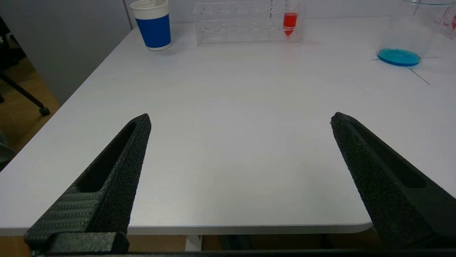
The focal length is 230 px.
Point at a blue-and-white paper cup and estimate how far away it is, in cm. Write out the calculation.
Pixel: (151, 14)
Opposite edges: (138, 26), (169, 23)
Size in the image = sqrt((169 - 138)^2 + (26 - 23)^2) = 31 px
Physical size ≈ 6.6 cm
Depth = focal length * physical size / size in the image = 230 * 6.6 / 31 = 49.0 cm
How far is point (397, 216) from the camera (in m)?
0.07
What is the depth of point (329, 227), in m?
0.21
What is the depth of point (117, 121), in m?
0.33
